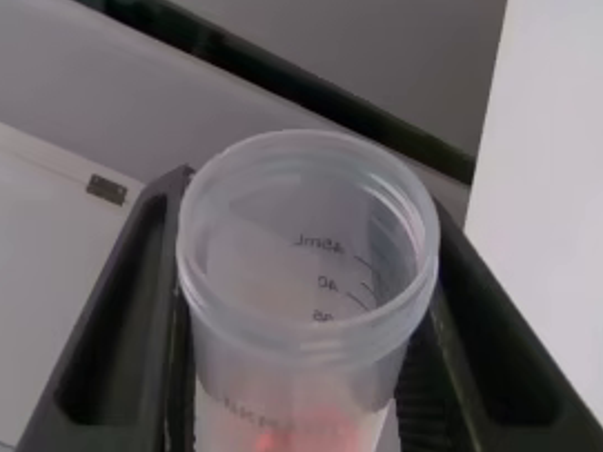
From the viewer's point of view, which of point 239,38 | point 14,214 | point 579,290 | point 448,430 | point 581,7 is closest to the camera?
point 448,430

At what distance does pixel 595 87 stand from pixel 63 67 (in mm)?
815

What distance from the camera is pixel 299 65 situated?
149.4 cm

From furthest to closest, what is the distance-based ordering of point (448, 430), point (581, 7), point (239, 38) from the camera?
point (239, 38)
point (581, 7)
point (448, 430)

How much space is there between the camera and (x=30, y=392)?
89.9 centimetres

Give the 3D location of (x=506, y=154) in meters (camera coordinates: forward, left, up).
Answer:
(0.395, -0.107, 0.038)

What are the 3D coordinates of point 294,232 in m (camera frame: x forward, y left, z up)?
(0.110, 0.001, -0.001)

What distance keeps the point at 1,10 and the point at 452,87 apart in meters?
1.00

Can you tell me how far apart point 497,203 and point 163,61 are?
2.363ft

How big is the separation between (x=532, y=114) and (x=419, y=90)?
1.23m

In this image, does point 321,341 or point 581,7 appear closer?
point 321,341

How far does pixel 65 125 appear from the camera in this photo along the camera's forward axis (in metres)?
1.03

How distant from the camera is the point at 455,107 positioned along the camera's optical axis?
162.5cm

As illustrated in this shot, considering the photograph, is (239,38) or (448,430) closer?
(448,430)

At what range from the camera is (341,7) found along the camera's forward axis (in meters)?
1.54

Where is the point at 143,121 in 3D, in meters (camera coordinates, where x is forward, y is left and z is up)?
(1.034, 0.232, 0.153)

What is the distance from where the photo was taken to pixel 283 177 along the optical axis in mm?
106

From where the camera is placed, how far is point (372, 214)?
0.10 m

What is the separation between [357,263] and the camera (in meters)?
0.11

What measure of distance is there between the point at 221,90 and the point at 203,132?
68 millimetres

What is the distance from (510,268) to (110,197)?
1.809 ft

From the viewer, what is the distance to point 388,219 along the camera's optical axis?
0.10 meters
